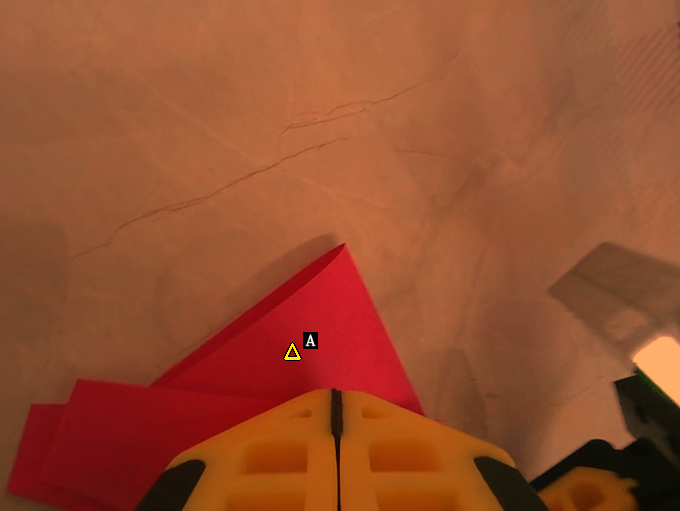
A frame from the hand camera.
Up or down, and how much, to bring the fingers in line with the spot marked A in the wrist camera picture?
0.4 inches up
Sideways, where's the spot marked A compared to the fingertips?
0.4 inches left
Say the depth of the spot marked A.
3.8 inches
